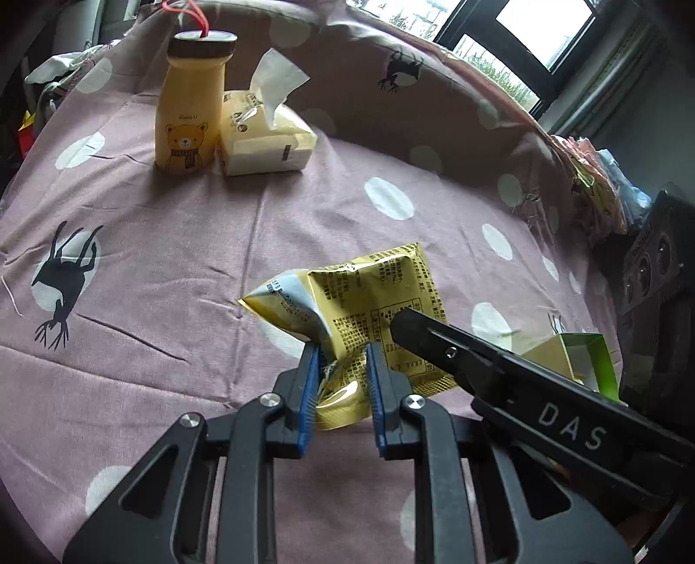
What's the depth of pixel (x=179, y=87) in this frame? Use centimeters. Looks like 13.8 centimeters.
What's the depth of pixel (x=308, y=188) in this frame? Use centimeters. Looks like 25.6 centimeters.
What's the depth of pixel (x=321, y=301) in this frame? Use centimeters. Looks like 11.8 centimeters.
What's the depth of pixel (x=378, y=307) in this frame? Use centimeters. Looks like 12.9 centimeters.
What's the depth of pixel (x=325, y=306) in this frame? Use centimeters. Looks like 11.8 centimeters.
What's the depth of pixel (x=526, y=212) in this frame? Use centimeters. Looks like 46.1 centimeters.
